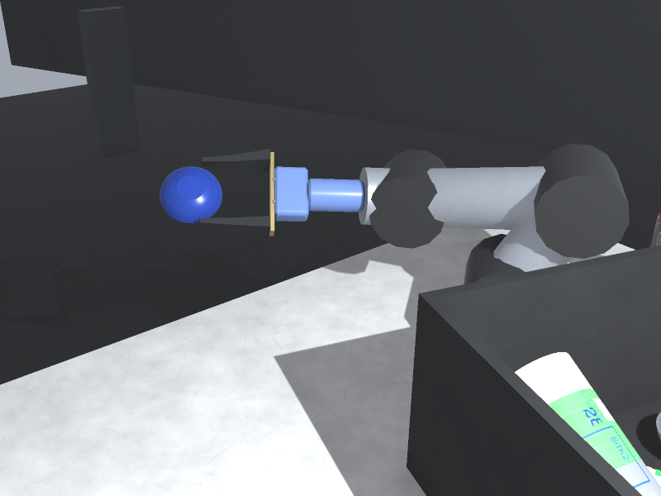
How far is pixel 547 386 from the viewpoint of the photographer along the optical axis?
67.4 cm

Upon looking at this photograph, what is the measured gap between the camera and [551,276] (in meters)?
0.775

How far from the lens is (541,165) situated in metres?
0.952

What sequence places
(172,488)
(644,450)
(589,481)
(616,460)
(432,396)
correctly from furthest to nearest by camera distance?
(644,450), (172,488), (432,396), (616,460), (589,481)

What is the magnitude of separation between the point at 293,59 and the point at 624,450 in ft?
12.637

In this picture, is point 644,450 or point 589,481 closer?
point 589,481

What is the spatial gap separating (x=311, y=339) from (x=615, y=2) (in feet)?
9.706

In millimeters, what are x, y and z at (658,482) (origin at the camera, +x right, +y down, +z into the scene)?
(346, 247, 796)

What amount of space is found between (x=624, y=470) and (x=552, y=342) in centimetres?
20.5

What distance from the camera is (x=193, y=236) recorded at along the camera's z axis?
112.06 inches

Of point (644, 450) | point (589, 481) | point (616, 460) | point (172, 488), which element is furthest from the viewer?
point (644, 450)

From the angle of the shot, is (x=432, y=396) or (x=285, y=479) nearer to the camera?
(x=432, y=396)

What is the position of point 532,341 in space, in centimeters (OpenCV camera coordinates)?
(21.5, 10.0, 80.5)

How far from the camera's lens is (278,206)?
1021 millimetres

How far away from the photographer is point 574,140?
3.733m

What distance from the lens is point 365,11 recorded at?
3959 mm

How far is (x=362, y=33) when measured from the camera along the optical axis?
4015 millimetres

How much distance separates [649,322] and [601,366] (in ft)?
0.241

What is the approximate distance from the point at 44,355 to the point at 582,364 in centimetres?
169.6

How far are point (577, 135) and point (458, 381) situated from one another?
10.801 feet

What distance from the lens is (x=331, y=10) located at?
4.041 metres

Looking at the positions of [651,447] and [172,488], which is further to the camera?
[651,447]

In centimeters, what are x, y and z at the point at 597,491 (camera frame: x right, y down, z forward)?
(18.4, 16.8, 52.1)
